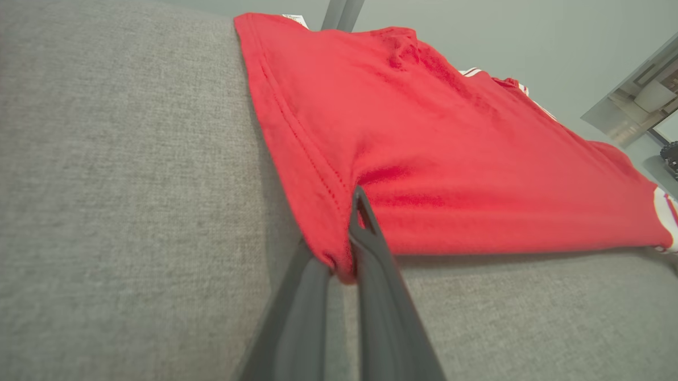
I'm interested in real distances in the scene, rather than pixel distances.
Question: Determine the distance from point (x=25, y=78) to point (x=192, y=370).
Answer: 14.3 cm

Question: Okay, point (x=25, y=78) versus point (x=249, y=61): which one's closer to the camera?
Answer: point (x=25, y=78)

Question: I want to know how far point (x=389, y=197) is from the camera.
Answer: 13.7 cm

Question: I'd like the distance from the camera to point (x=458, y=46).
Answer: 65.4 cm

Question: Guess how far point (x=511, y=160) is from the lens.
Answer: 20.6 cm

